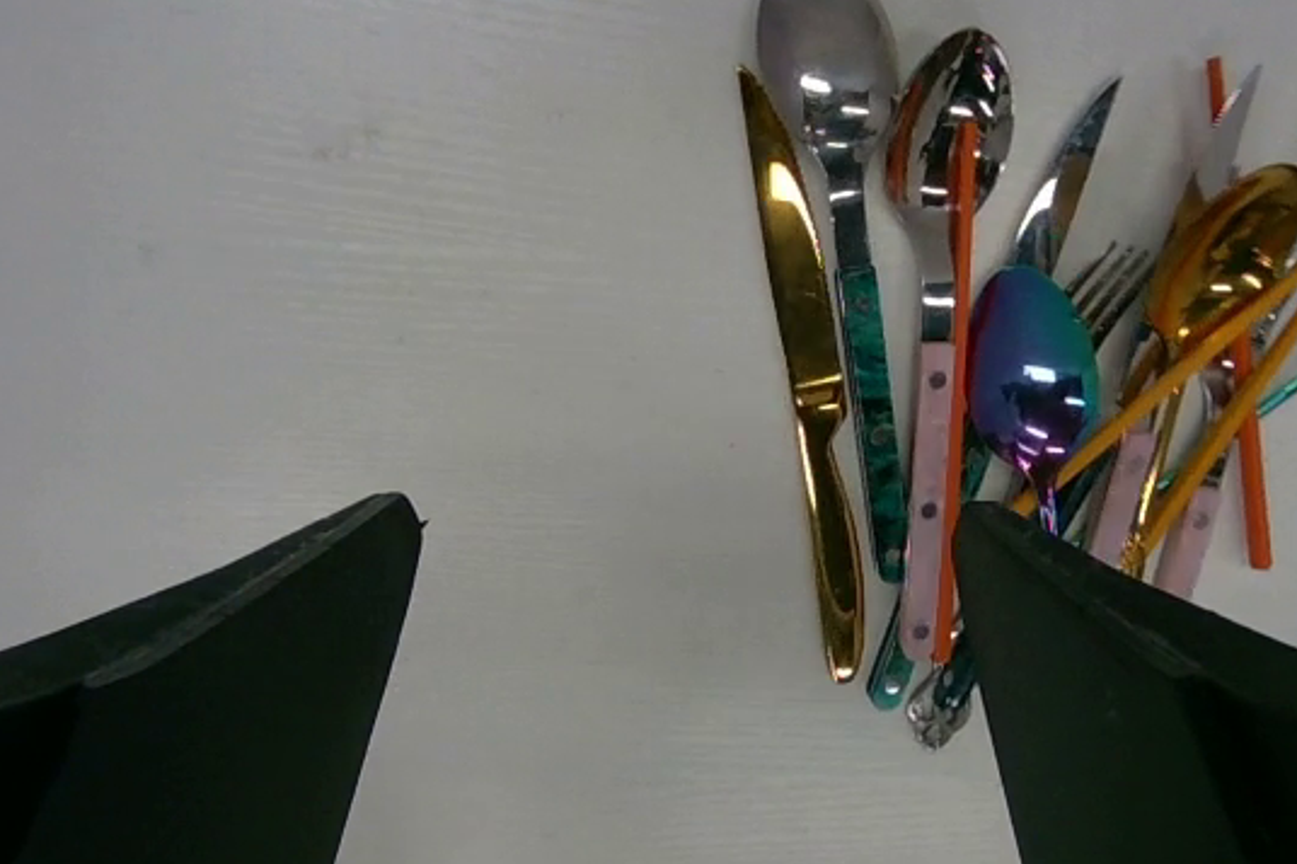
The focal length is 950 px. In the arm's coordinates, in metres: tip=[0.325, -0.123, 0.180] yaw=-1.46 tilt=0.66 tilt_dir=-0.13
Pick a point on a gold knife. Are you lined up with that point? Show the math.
Gold knife: pixel (806, 323)
Going straight down, the gripper lands at: (611, 340)
Offset right in the picture ≈ 0.063 m
Offset up in the picture ≈ 0.005 m
Picture right, in the arm's axes = (cos(yaw), sin(yaw)) = (cos(-1.46), sin(-1.46)) = (0.111, -0.994)
Picture up, in the arm's axes = (-sin(yaw), cos(yaw)) = (0.994, 0.111)
Move = offset right × picture right + offset up × picture up = 0.063 × (0.111, -0.994) + 0.005 × (0.994, 0.111) = (0.012, -0.062) m
New position = tip + move = (0.325, -0.123) + (0.012, -0.062) = (0.337, -0.185) m
Length of the move = √(0.012² + (-0.062)²) = 0.063 m
Lined up (within 0.02 m)? 0.063 ≥ 0.02, so no
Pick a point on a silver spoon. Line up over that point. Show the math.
Silver spoon: pixel (821, 30)
Going straight down, the gripper lands at: (611, 340)
Offset right in the picture ≈ 0.064 m
Offset up in the picture ≈ 0.094 m
Picture right, in the arm's axes = (cos(yaw), sin(yaw)) = (cos(-1.46), sin(-1.46)) = (0.111, -0.994)
Picture up, in the arm's axes = (-sin(yaw), cos(yaw)) = (0.994, 0.111)
Move = offset right × picture right + offset up × picture up = 0.064 × (0.111, -0.994) + 0.094 × (0.994, 0.111) = (0.101, -0.053) m
New position = tip + move = (0.325, -0.123) + (0.101, -0.053) = (0.426, -0.176) m
Length of the move = √(0.101² + (-0.053)²) = 0.114 m
Lined up before moving (within 0.02 m)? 0.114 ≥ 0.02, so no
